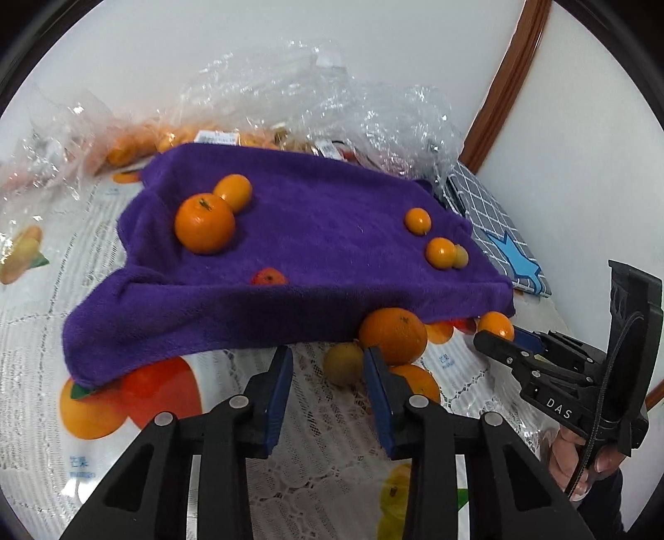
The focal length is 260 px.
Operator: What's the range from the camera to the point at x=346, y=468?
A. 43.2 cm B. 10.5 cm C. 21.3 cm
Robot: B
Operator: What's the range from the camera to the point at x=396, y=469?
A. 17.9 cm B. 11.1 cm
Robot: B
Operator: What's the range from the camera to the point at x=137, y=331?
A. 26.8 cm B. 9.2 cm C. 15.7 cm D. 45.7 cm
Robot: B
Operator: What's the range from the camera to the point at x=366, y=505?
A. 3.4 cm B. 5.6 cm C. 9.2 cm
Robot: C
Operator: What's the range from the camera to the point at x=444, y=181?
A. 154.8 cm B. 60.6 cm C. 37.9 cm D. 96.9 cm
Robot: C
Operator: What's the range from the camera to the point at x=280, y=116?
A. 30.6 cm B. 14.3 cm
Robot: A
